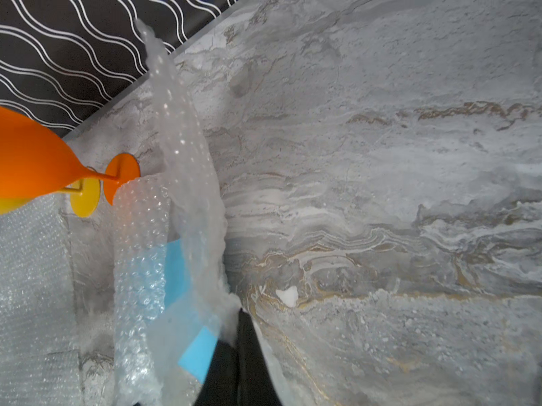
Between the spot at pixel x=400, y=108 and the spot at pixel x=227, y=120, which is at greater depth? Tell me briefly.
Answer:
The spot at pixel x=227, y=120.
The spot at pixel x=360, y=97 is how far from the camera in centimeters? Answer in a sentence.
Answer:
It's about 21.8 centimeters away.
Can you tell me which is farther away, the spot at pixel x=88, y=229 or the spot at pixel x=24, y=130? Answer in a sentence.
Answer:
The farther one is the spot at pixel x=88, y=229.
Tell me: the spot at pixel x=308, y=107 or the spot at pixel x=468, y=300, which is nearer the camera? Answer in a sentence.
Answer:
That's the spot at pixel x=468, y=300.
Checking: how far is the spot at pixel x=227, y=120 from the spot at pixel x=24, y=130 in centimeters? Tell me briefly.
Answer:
Looks like 19.0 centimeters.
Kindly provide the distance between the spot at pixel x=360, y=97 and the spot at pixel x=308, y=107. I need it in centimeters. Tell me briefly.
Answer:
Approximately 4.6 centimeters.
